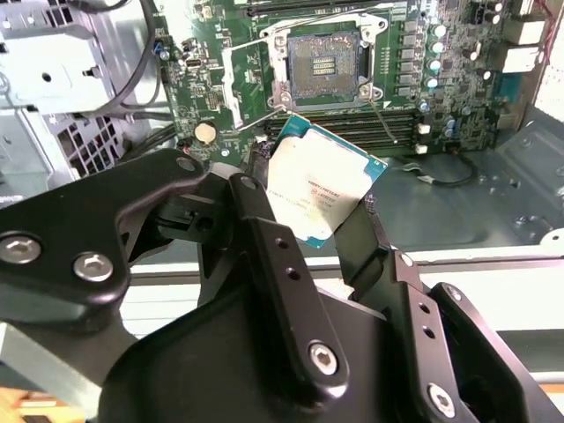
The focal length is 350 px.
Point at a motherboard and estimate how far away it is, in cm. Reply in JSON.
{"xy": [410, 77], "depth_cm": 29.4}
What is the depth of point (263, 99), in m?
0.315
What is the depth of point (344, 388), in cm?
6.1
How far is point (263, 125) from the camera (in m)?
0.324
